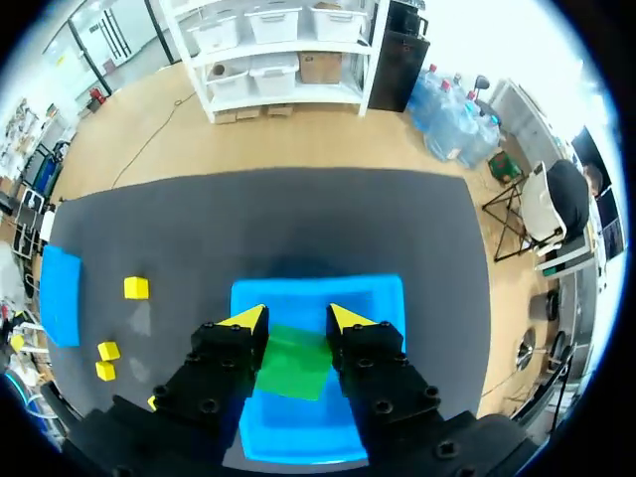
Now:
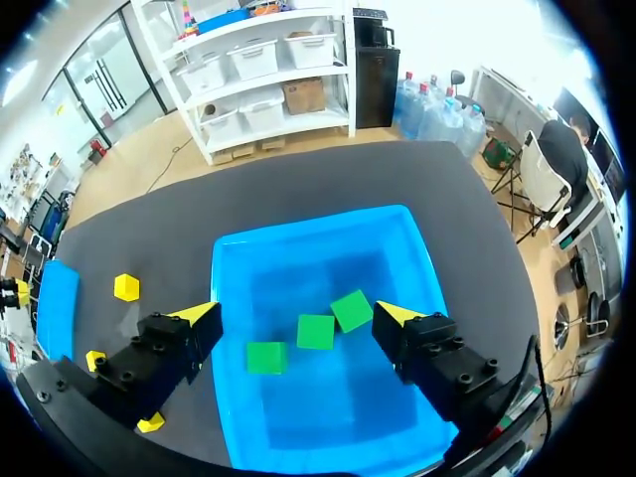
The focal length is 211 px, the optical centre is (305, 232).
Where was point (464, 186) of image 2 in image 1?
[460, 231]
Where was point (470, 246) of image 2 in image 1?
[447, 292]
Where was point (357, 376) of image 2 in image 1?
[333, 381]
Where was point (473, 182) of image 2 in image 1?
[470, 227]
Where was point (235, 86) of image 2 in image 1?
[248, 49]
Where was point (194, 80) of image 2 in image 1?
[205, 38]
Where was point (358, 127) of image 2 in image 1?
[369, 107]
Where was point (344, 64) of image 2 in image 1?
[368, 43]
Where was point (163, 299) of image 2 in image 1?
[173, 300]
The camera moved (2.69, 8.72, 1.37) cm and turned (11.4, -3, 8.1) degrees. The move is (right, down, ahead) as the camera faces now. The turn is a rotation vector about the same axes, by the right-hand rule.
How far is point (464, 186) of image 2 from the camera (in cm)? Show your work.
In image 1: (460, 231)
Lens distortion: too large to triangulate
Estimated depth ≈ 25.2 cm
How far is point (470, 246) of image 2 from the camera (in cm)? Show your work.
In image 1: (447, 292)
Lens distortion: too large to triangulate
Estimated depth ≈ 20.7 cm
